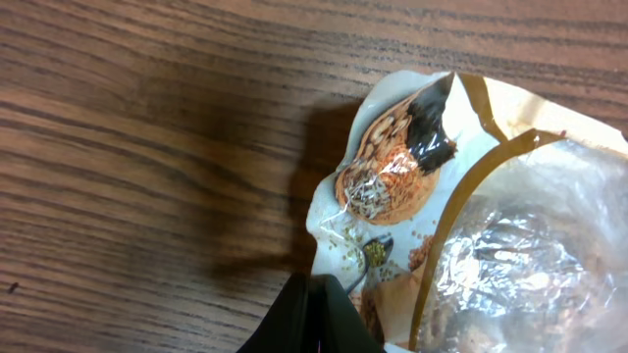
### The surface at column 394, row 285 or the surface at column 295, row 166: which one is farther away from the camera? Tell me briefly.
That would be the surface at column 295, row 166.

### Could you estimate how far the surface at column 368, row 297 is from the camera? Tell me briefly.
0.089 meters from the camera.

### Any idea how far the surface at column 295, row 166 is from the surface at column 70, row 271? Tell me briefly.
I'd say 0.083 meters.

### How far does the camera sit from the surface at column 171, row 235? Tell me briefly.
I'd estimate 0.107 meters.

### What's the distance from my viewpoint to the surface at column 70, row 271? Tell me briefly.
Looks like 0.105 meters.

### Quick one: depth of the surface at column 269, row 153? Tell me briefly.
Maybe 0.107 meters.

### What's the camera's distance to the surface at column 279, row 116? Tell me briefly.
The surface at column 279, row 116 sits about 0.107 meters away.

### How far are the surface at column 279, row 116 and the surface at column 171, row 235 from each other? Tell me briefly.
About 0.054 meters, straight-line.

